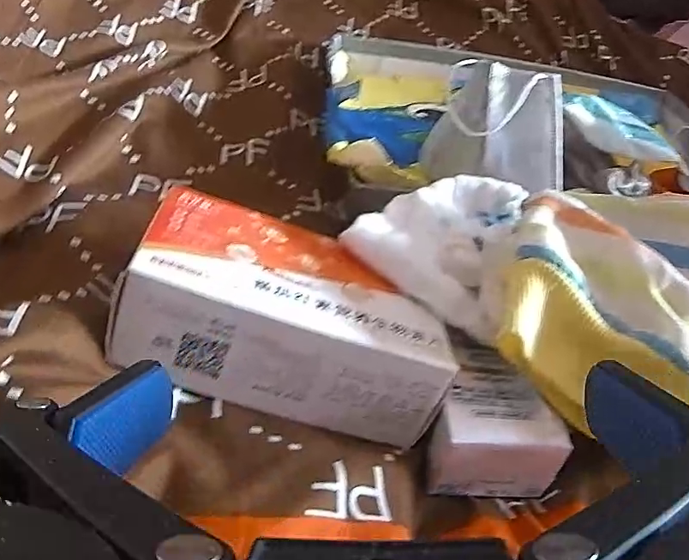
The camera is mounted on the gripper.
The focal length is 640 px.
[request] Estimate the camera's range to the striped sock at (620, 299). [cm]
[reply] 24.3 cm
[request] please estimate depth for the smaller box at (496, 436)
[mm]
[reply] 239 mm
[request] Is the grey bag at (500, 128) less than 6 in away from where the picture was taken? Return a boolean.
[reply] false
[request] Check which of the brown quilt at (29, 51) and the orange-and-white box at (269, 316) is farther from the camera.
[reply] the brown quilt
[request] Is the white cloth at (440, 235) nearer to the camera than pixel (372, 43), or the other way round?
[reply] the white cloth at (440, 235)
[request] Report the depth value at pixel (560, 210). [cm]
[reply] 28.1 cm
